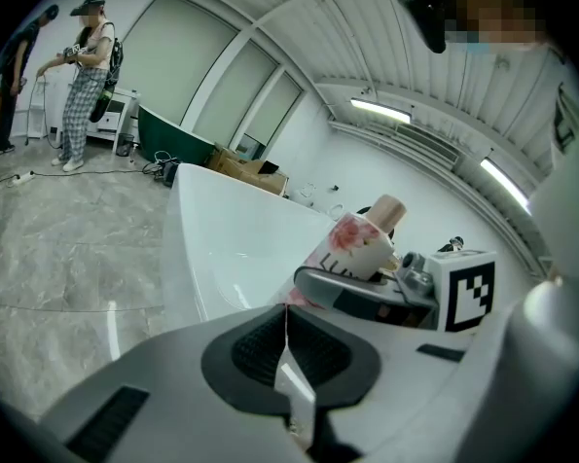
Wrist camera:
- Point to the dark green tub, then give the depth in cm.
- x=174, y=140, 149 cm
